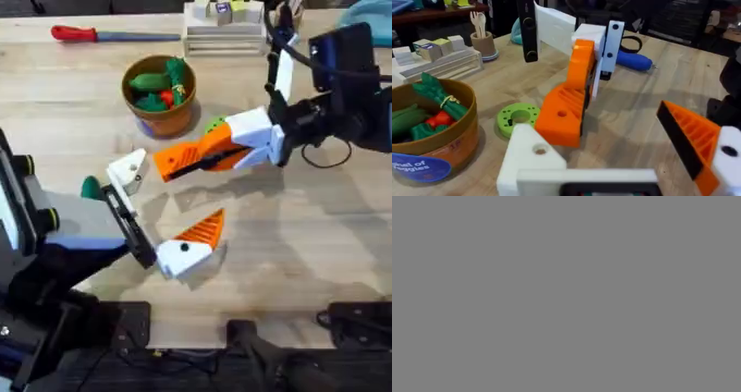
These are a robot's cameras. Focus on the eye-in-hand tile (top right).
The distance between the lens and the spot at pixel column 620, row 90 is 52 centimetres.
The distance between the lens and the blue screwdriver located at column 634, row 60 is 60 centimetres.
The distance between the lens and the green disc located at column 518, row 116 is 40 centimetres.
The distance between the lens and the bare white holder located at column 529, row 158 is 10 centimetres.
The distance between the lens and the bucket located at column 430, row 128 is 28 centimetres.
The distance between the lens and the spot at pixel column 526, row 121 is 39 centimetres.
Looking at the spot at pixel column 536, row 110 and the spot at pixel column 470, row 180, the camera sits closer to the spot at pixel column 470, row 180.
